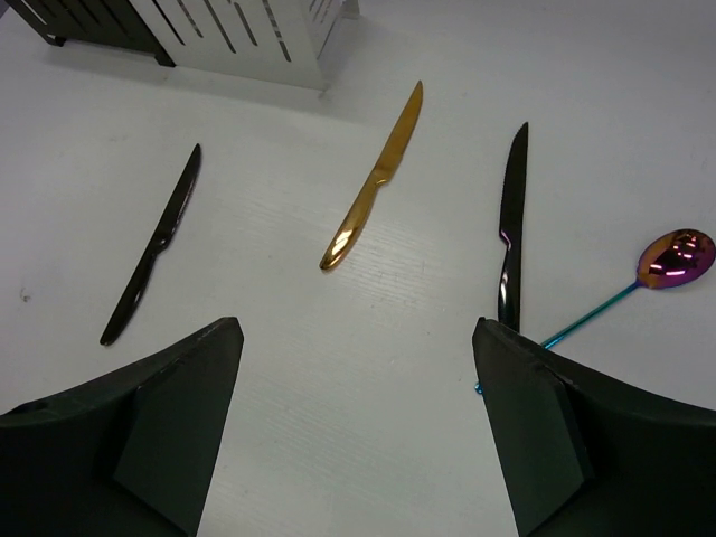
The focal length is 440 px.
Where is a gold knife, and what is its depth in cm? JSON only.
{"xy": [388, 161], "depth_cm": 41.1}
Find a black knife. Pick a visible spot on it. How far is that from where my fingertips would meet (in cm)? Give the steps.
Where the fingertips would meet: pixel (354, 328), depth ≈ 14.9 cm
Black knife: pixel (160, 241), depth ≈ 41.9 cm
Forward = object depth − fingertip depth = 41.9 − 14.9 = 27.0 cm
Right of the fingertips ≈ -18.5 cm
Down from the fingertips ≈ -4.5 cm
Straight-line distance = √(forward² + right² + down²) = √(27.0² + (-18.5)² + (-4.5)²) = 33.0 cm
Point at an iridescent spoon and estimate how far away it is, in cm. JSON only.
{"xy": [679, 256], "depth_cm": 32.3}
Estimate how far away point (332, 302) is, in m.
0.377
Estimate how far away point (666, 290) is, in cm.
33.7
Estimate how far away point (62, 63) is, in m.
0.529
